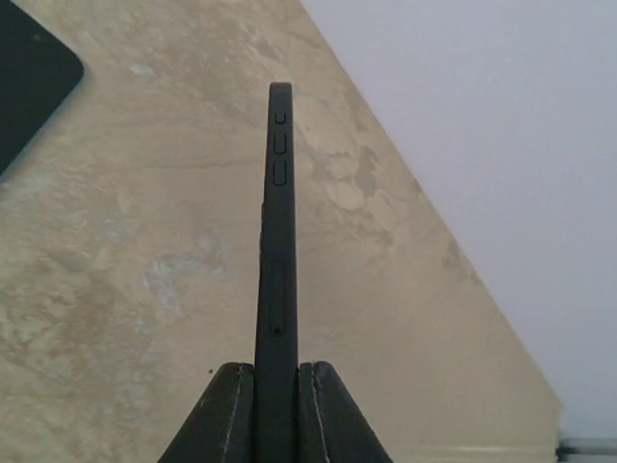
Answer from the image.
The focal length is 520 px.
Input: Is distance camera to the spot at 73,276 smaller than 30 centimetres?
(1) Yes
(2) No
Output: 1
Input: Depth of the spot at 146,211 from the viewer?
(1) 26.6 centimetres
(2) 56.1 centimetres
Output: 1
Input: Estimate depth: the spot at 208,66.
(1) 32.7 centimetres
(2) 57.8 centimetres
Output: 1
